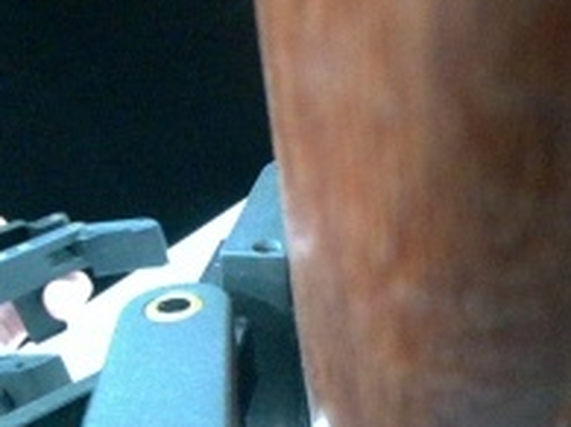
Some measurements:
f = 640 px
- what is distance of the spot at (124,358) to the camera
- 2.9 inches
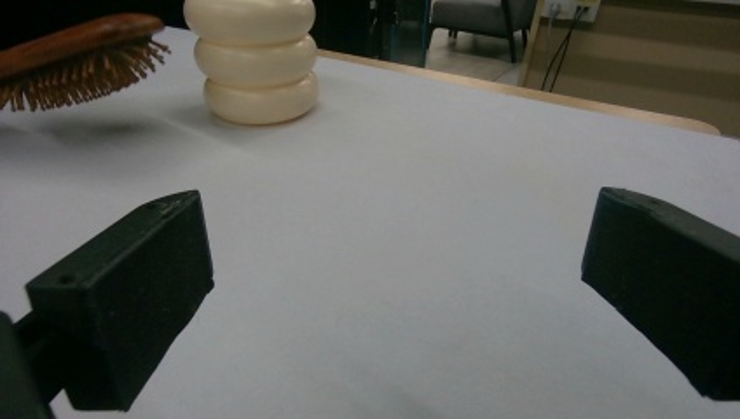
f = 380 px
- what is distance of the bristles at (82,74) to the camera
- 10.3 inches
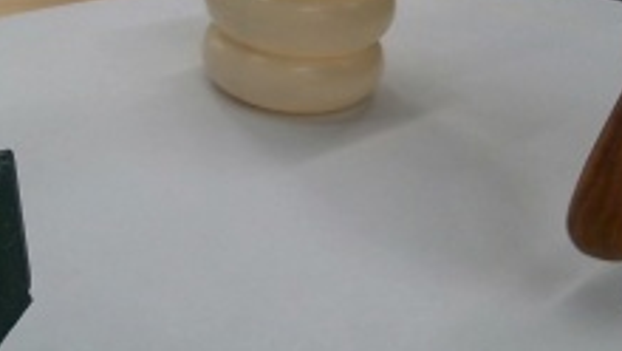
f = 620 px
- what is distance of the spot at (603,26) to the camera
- 19.8 inches
